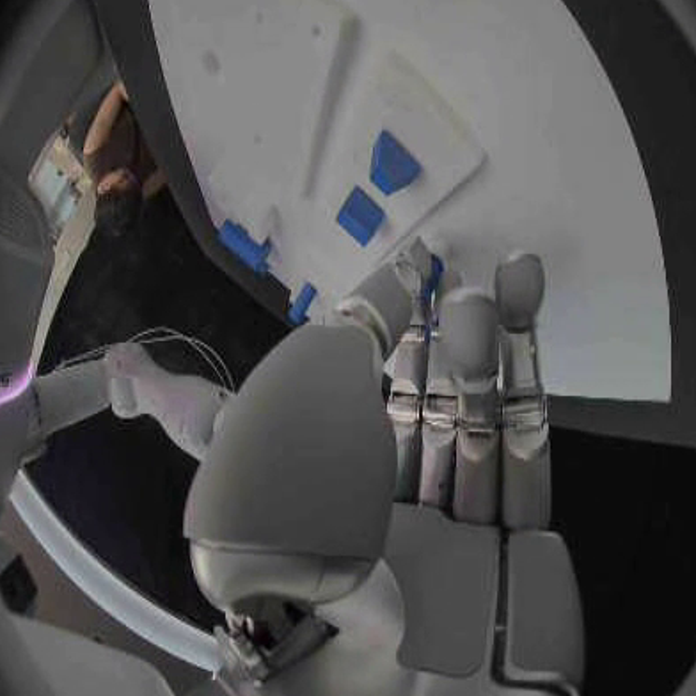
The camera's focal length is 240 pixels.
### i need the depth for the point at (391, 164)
0.083 m.

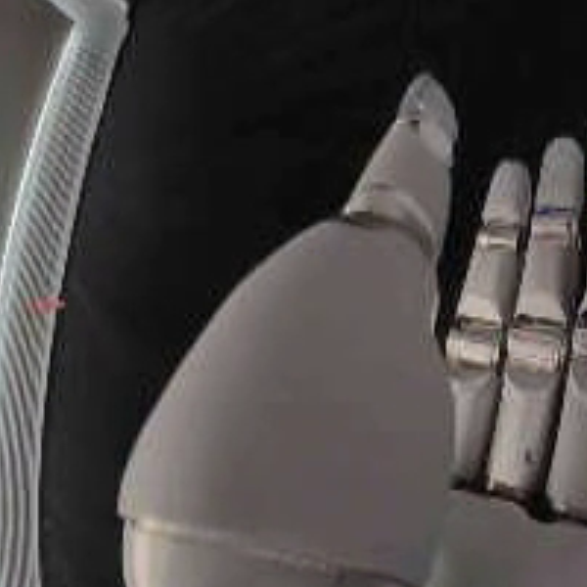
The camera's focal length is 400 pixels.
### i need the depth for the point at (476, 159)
0.617 m.

